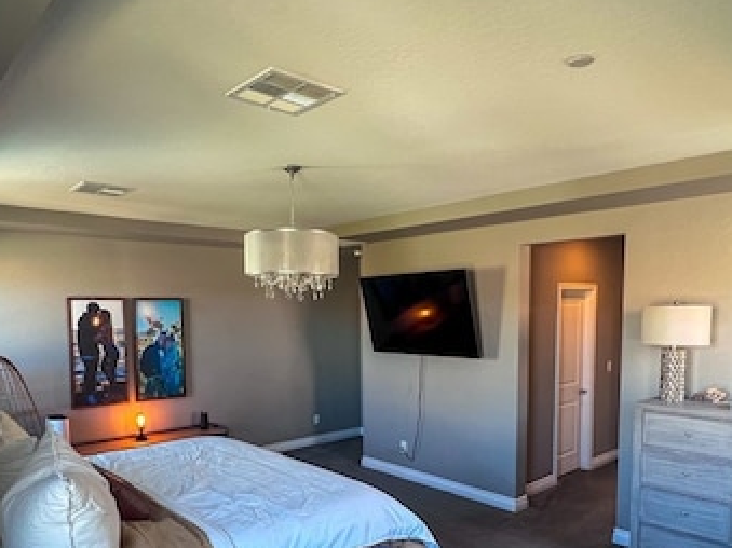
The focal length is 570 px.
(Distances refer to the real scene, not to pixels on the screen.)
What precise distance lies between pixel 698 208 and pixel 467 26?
2.65 meters

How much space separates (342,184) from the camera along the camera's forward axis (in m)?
3.98

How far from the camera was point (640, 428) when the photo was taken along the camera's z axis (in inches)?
137

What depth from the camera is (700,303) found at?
146 inches

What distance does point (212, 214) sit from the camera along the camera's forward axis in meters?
4.93

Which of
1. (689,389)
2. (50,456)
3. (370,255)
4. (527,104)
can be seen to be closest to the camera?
(50,456)

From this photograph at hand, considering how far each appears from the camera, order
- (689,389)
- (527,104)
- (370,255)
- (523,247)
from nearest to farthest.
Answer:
(527,104) < (689,389) < (523,247) < (370,255)

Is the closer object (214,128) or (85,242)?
(214,128)

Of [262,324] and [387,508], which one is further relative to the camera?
[262,324]

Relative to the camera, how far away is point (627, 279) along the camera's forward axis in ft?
13.3

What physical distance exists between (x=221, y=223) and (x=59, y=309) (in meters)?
1.64

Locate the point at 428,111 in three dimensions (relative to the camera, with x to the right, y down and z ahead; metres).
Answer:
(0.27, -0.69, 2.61)

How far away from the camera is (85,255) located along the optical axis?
5254 mm

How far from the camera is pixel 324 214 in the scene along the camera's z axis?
513 cm

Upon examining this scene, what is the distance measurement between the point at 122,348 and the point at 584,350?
4.69 m

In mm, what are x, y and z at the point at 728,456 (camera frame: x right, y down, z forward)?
(2065, 1051, 3139)

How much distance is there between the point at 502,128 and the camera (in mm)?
2841

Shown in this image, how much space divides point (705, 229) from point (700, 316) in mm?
622

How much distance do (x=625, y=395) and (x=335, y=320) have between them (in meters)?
3.99

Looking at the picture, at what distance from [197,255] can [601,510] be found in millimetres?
4613

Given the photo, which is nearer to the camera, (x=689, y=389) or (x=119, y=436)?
(x=689, y=389)

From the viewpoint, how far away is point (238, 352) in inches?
248

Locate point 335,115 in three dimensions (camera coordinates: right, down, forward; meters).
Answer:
(-0.14, -0.68, 2.66)
